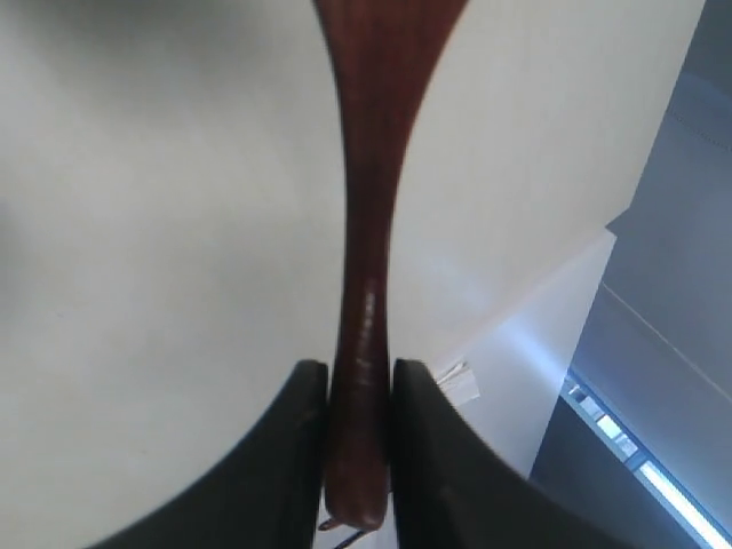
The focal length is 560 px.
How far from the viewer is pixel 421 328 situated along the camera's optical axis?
1.542ft

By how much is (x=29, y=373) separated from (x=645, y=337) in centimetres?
146.1

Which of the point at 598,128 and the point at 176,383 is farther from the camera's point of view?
the point at 598,128

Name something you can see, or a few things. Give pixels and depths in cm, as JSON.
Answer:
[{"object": "spoon", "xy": [366, 229], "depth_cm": 9.7}]

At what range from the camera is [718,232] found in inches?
38.00

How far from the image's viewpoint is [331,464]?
0.106 metres

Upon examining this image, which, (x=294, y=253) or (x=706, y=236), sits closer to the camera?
(x=294, y=253)

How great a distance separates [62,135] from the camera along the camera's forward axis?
18.6 centimetres

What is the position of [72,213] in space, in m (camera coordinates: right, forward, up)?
(-0.107, 0.208, 0.014)

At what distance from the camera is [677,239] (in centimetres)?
106.9

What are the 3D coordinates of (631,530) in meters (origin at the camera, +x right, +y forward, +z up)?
(1.041, 2.216, -1.088)

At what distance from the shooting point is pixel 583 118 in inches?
15.35

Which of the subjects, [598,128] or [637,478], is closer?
[598,128]

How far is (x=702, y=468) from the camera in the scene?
1.600 meters

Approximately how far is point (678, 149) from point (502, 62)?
0.739m

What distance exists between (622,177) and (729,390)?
102.5 centimetres

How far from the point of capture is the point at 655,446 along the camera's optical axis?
1770 mm

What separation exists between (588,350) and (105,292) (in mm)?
1730
